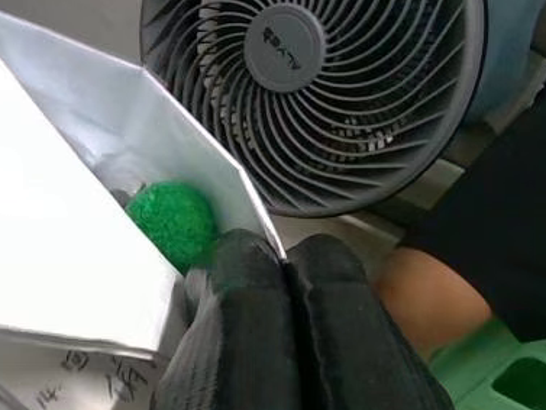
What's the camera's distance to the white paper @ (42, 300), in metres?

0.078 m.

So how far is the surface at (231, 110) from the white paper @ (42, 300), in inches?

15.8 in.

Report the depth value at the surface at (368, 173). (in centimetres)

43.6 cm.

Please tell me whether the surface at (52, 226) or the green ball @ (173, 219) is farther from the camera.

The green ball @ (173, 219).

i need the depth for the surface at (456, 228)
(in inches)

24.3 in.

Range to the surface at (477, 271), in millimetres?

597 mm.

